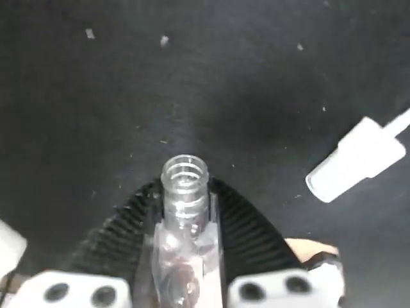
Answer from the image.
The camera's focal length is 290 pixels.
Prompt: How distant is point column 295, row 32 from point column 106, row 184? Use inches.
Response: Roughly 4.7 inches

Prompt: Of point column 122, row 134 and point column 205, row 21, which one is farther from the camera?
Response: Point column 122, row 134

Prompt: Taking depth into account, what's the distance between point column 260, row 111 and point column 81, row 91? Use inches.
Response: Roughly 3.2 inches

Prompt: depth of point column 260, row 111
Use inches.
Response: Roughly 5.3 inches

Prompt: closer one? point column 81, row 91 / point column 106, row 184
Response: Point column 81, row 91

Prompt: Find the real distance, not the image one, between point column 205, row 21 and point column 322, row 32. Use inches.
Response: Roughly 1.8 inches

